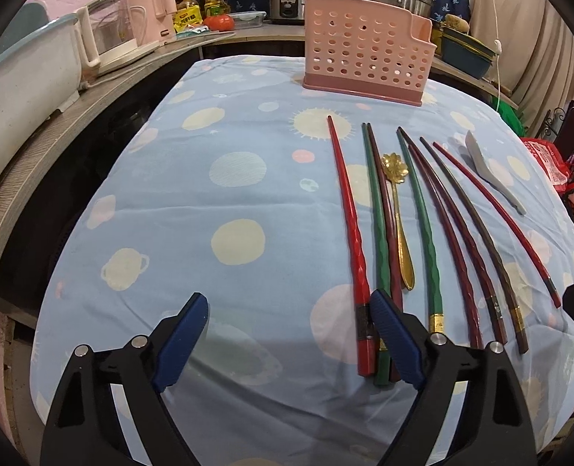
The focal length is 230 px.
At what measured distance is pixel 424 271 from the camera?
0.131m

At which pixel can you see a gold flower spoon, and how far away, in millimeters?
(397, 218), 154 millimeters

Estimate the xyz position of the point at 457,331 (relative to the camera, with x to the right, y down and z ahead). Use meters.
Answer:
(0.107, 0.062, 0.106)

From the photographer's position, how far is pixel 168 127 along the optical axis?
9.20 inches

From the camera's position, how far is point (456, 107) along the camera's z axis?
0.287 meters

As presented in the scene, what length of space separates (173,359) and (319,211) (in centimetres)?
12.5

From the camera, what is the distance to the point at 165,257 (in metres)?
0.138

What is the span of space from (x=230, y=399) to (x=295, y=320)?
0.056m

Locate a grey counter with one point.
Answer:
[41, 143]

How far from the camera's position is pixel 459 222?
148 millimetres

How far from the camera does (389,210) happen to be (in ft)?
0.505

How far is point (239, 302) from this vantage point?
12.3cm

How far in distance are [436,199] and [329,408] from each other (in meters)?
0.171

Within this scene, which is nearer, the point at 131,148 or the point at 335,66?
the point at 131,148

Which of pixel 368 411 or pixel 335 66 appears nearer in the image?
pixel 368 411

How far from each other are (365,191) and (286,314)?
10.8 cm

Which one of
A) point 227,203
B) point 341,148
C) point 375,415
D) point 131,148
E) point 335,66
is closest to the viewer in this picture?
point 375,415

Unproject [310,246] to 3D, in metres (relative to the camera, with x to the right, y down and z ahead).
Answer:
(0.014, 0.008, 0.142)

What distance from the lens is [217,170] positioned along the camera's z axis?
18.3cm
